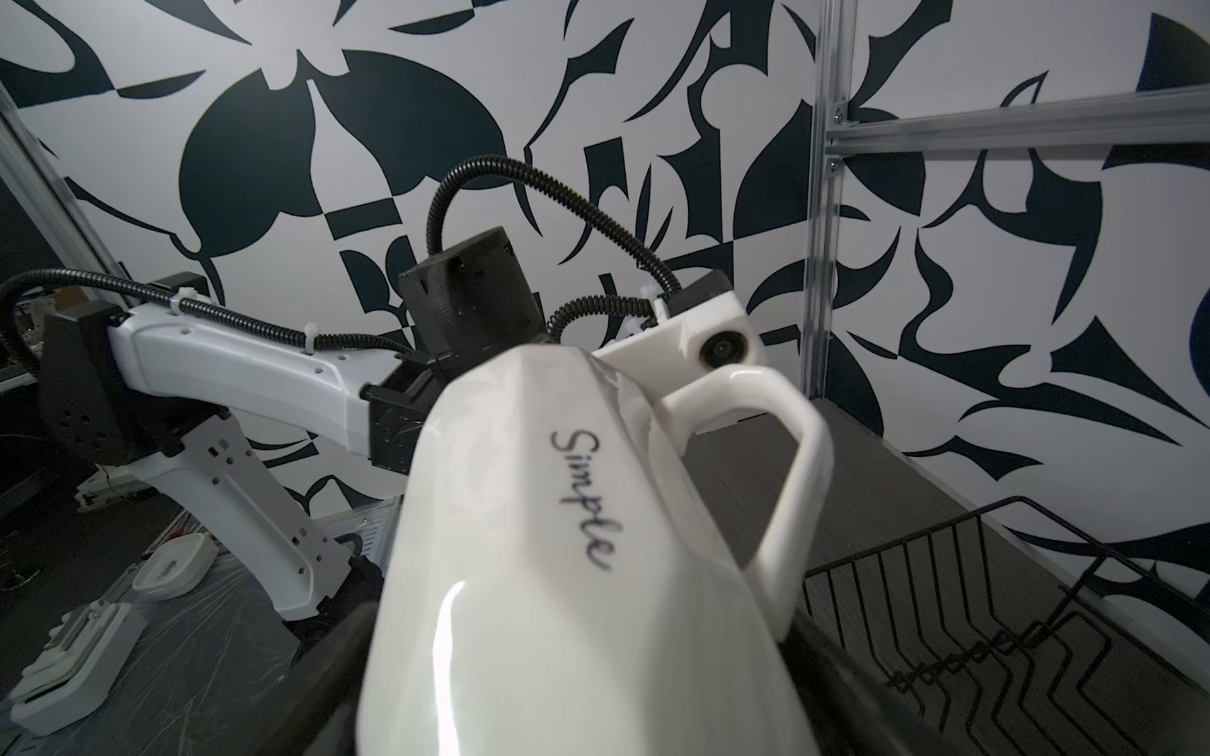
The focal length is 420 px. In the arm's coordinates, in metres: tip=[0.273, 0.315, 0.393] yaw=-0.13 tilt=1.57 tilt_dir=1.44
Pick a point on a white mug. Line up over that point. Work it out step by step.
White mug: at (561, 568)
Where the gripper would land: (572, 623)
Offset right in the image: about 0.004 m
Offset up in the image: about -0.012 m (as if seen from straight overhead; perspective puts the point's pixel above the landing spot)
Image right, in the arm's axes = (cos(yaw), sin(yaw)) = (cos(-0.13), sin(-0.13)) = (0.992, -0.130)
Image up, in the arm's axes = (-sin(yaw), cos(yaw)) = (0.130, 0.992)
Move = offset right * image right + offset up * image up = 0.004 * (0.992, -0.130) + (-0.012) * (0.130, 0.992) = (0.002, -0.012) m
Target = tip + move = (0.273, 0.315) + (0.002, -0.012) = (0.275, 0.303) m
Length of the move = sqrt(0.002^2 + (-0.012)^2) = 0.012 m
Lined up already (within 0.02 m)? 0.012 < 0.02, so yes
